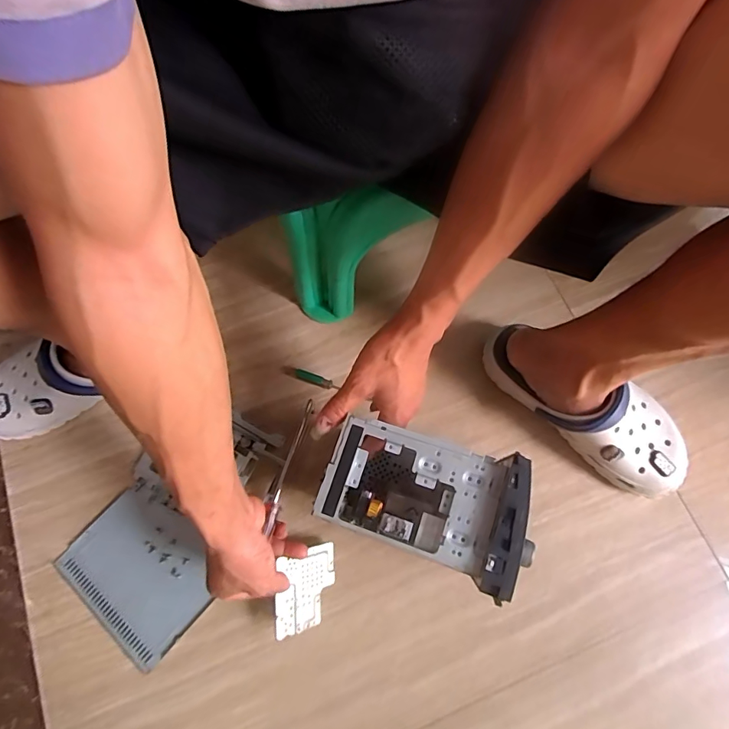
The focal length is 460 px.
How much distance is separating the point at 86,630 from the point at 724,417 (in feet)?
2.75

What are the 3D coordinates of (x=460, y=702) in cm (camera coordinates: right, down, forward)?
(10.7, 37.8, 51.1)

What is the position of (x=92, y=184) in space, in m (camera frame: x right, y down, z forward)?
(-0.123, -0.081, 0.206)

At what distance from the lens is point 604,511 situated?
56.7 cm

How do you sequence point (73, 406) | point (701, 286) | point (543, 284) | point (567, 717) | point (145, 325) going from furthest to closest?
1. point (543, 284)
2. point (73, 406)
3. point (567, 717)
4. point (701, 286)
5. point (145, 325)

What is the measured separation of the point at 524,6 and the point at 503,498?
34.2cm

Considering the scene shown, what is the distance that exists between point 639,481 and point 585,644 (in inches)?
7.77

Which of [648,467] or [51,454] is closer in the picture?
[648,467]

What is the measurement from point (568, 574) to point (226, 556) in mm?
401

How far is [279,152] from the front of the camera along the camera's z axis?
337 mm

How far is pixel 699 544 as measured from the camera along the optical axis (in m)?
0.56

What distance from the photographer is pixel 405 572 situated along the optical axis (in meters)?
0.55

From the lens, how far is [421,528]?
1.337 ft

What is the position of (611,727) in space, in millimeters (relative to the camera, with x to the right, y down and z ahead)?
(272, 401, 504)

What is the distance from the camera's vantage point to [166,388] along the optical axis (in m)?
0.29

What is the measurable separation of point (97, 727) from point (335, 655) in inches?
10.41

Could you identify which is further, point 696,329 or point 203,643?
point 203,643

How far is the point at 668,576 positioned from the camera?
21.52 inches

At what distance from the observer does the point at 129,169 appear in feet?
0.71

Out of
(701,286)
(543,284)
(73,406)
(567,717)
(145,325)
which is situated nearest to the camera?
(145,325)

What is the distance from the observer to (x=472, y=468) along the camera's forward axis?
40.2 centimetres

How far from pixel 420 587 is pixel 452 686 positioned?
0.350 ft

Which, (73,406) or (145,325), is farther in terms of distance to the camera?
(73,406)
